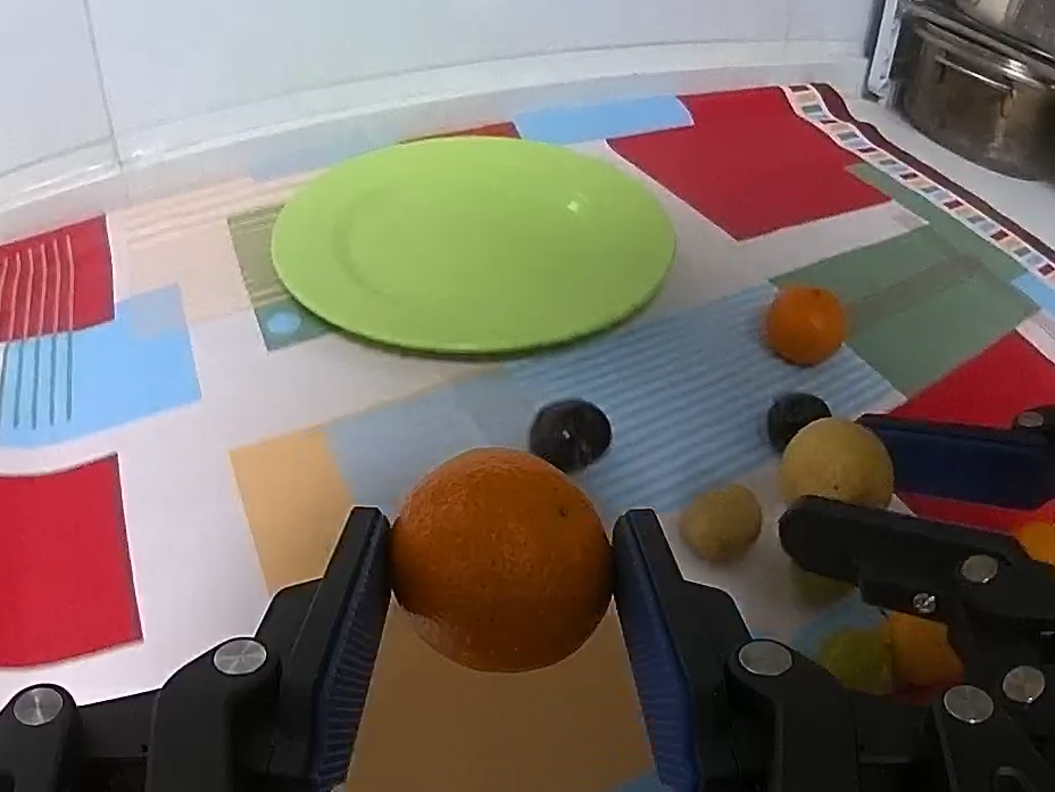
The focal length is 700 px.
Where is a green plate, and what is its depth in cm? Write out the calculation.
Location: (474, 247)
Endpoints: (272, 245), (673, 245)
Span in the image = 673 - 272 = 401 px
Physical span ≈ 21.4 cm
Distance = focal length × physical span / span in the image = 700 × 21.4 / 401 = 37.4 cm
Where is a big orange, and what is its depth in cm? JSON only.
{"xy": [499, 550], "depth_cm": 10.2}
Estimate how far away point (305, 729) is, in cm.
6.9
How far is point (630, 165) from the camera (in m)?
0.478
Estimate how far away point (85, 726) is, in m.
0.064
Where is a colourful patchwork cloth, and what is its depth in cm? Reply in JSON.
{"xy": [171, 442], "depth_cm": 27.4}
